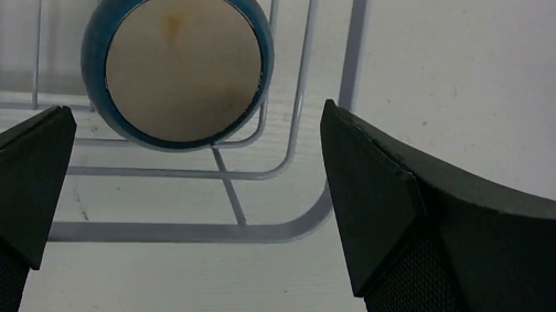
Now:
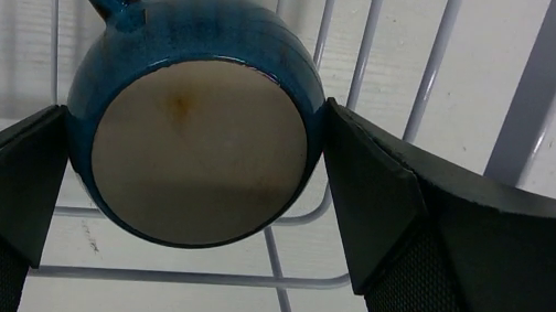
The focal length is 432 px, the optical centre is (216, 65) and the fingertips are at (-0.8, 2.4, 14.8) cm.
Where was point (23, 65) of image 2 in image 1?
[10, 45]
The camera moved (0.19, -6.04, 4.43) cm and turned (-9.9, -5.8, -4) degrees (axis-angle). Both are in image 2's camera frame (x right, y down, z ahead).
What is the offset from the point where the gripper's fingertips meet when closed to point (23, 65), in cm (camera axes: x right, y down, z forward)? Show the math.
Match in image 1: (10, 45)
Lens distortion: small
Without the rotation = (10, 45) rotated by (9.9, 5.8, 4) degrees = (61, -41)
Parallax in y = -41 − 65 = -106 px
Pixels from centre = -41 − 65 = -106 px
Depth = (focal length × move down − pixels from centre × move ahead) ÷ parallax = (432 × (-6.04) − (-106) × 4.43) ÷ (-106) = (-2609.28 − (-469.58)) ÷ (-106) = -2139.7 ÷ (-106) = 20.2 cm
Right of the camera = (x − centre x) × depth ÷ focal length = (23 − 216) × 20.2 ÷ 432 = -9.0 cm
Down from the camera = (y − centre y) × depth ÷ focal length = (65 − 65) × 20.2 ÷ 432 = 0.0 cm
Offset = (right, down, depth) − fingertips = (-9.0, 0.0, 20.2) − (-0.8, 2.4, 14.8) = (-8.2, -2.4, 5.4) cm
Between the fingers? no
